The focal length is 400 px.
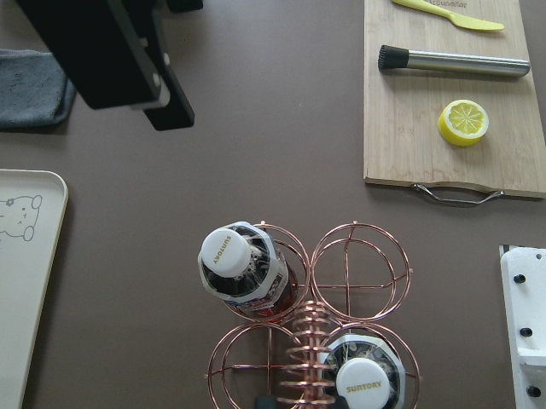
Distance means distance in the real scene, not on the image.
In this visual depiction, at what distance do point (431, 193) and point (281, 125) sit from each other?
0.22 meters

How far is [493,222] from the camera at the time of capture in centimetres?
50.4

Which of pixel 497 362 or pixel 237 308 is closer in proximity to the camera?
pixel 237 308

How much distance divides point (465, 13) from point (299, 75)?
28.8 cm

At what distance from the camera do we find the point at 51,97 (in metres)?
0.54

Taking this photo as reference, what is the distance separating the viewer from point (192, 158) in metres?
0.52

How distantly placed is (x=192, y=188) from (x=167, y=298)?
140 mm

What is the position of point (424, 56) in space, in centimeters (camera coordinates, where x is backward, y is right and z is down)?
(-54.9, 20.9, -20.8)

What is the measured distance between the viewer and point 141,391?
426 mm

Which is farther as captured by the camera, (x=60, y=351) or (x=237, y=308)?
(x=60, y=351)

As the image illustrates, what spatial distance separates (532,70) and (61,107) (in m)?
0.68

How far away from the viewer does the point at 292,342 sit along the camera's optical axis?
1.464 feet

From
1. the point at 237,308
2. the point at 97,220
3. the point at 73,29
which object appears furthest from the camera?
the point at 97,220

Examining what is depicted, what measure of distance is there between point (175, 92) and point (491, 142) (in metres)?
0.49

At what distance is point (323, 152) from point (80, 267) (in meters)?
0.34

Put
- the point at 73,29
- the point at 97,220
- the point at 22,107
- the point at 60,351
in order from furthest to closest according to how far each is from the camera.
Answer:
1. the point at 22,107
2. the point at 97,220
3. the point at 60,351
4. the point at 73,29

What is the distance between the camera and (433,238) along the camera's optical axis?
494 millimetres

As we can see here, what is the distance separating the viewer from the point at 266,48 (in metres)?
0.59

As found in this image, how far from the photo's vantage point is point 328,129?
54.5 cm

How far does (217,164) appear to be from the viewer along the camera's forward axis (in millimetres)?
522

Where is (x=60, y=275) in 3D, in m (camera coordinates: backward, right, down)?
(-0.466, -0.250, 0.081)

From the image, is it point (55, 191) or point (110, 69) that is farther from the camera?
point (55, 191)

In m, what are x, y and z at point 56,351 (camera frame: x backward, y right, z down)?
(-0.437, -0.239, 0.160)
